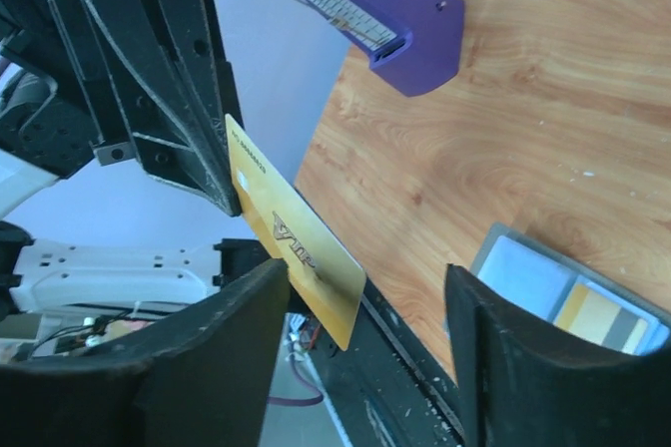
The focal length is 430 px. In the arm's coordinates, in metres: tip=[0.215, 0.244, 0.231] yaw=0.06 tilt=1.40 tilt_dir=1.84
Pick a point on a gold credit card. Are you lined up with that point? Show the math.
Gold credit card: pixel (300, 240)
Where the gripper would land if lowered straight down: (365, 269)
Error right in the picture ≈ -0.011 m
Error up in the picture ≈ 0.009 m
Picture right, in the arm's axes = (cos(yaw), sin(yaw)) = (cos(0.06), sin(0.06)) = (0.998, 0.060)
Picture up, in the arm's axes = (-sin(yaw), cos(yaw)) = (-0.060, 0.998)
Move = error right × picture right + error up × picture up = -0.011 × (0.998, 0.060) + 0.009 × (-0.060, 0.998) = (-0.012, 0.008) m
Target = tip + move = (0.215, 0.244) + (-0.012, 0.008) = (0.203, 0.252) m
Length of the move = √((-0.012)² + 0.008²) = 0.014 m
Lined up (within 0.02 m)? 0.014 < 0.02, so yes
